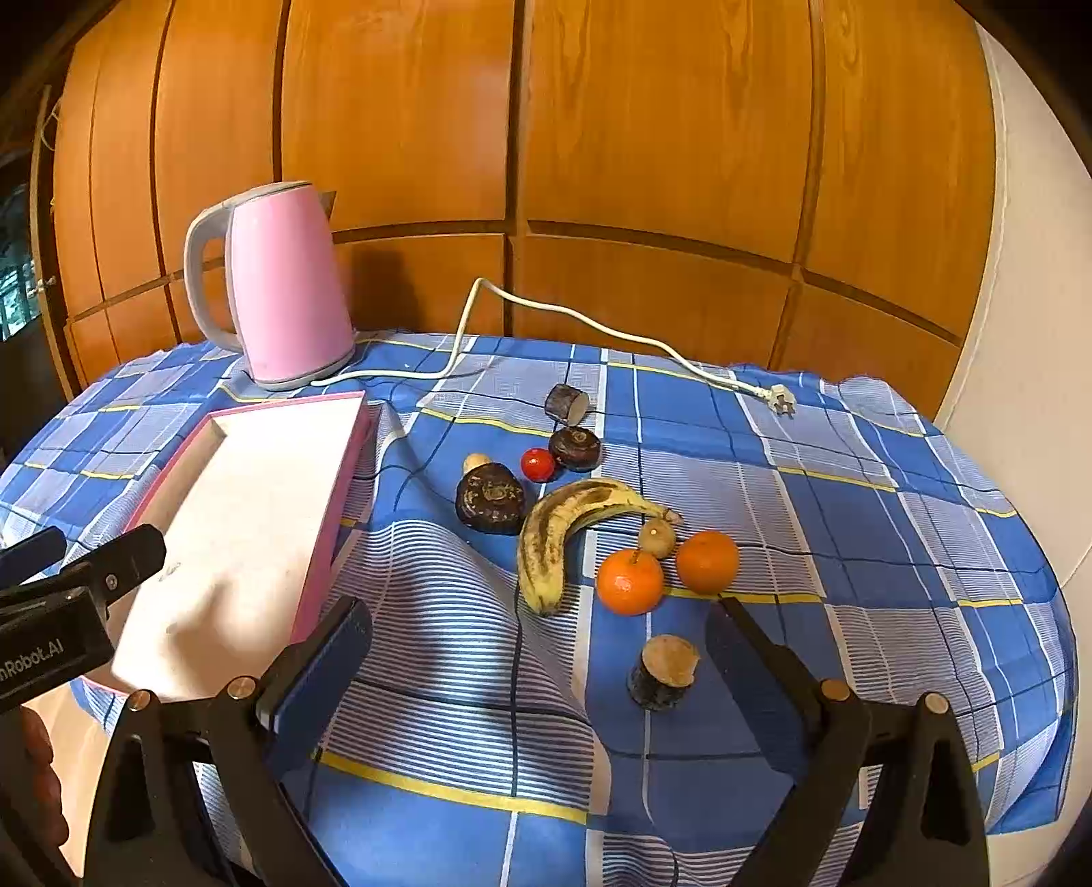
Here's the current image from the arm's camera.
width of the dark round fruit at (574,447) in scene = 4.4 cm
range the pink electric kettle at (286,300) to the red cherry tomato at (536,463) = 33.8 cm
